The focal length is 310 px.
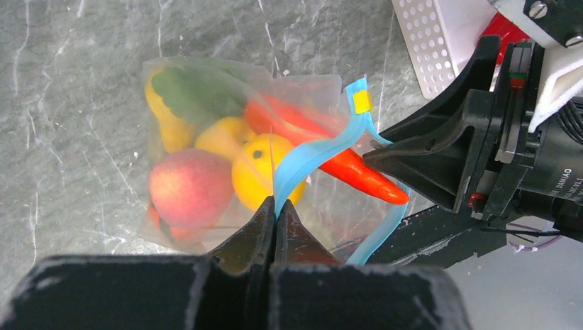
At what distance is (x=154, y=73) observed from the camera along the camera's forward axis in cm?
34.7

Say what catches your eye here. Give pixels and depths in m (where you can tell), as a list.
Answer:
- red carrot (362, 176): 0.256 m
- teal-blue zipper strip (313, 155)

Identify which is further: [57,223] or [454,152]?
[57,223]

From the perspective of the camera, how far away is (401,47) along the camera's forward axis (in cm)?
42.6

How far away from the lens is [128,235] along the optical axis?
36.8cm

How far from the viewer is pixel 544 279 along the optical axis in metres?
0.585

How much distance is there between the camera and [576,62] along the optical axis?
0.405ft

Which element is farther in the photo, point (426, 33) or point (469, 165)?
point (426, 33)

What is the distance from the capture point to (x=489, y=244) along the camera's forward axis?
527 millimetres

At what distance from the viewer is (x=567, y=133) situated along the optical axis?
150 millimetres

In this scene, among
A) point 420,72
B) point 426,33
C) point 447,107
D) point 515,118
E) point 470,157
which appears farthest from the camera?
point 420,72

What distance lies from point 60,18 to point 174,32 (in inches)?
4.35

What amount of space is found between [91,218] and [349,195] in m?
0.328

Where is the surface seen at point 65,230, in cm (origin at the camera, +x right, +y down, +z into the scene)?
(-26.0, 7.5, 34.9)

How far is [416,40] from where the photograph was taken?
39.8 cm

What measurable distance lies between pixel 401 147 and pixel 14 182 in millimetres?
394

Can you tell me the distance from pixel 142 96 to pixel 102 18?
0.088 metres

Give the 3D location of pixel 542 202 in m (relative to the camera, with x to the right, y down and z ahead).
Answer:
(0.393, 0.059, 0.472)
